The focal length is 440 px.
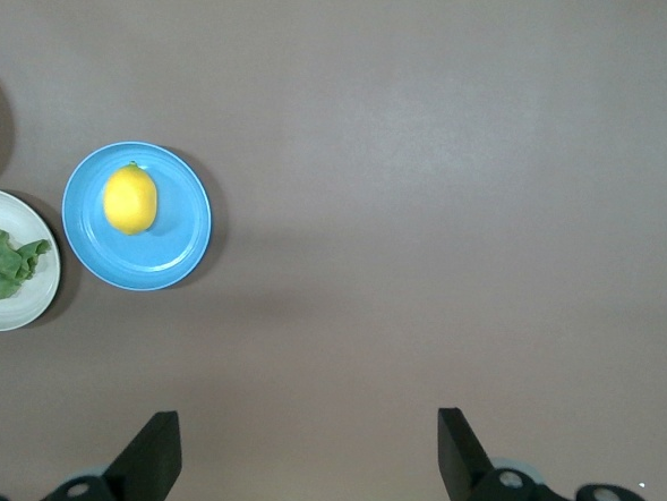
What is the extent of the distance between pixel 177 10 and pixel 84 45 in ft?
0.43

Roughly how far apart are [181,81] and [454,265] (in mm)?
441

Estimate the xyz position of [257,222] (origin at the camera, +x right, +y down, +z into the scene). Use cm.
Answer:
(-10.4, -3.8, 60.3)

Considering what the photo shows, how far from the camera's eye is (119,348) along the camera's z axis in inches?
24.98

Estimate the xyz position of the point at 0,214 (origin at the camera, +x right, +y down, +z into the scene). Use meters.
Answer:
(-0.454, -0.049, 0.599)

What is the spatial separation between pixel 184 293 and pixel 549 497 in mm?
581

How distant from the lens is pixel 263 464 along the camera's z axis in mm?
654

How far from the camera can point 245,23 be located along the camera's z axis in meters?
0.56

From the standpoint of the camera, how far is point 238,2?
56.1 centimetres

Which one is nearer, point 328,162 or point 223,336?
point 328,162

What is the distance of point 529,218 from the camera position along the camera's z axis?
0.59m

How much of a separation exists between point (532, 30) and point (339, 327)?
46.7 cm

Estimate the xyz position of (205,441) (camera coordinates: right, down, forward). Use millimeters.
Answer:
(-191, 286, 651)

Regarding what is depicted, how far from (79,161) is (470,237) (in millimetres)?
542

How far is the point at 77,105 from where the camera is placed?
0.59 m

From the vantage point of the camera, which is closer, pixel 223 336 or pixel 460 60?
pixel 460 60

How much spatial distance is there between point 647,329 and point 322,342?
46.3cm

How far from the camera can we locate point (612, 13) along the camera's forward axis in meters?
0.55

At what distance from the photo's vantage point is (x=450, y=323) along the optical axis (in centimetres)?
61.7

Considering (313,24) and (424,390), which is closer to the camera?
(313,24)

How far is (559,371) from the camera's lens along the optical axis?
24.51 inches
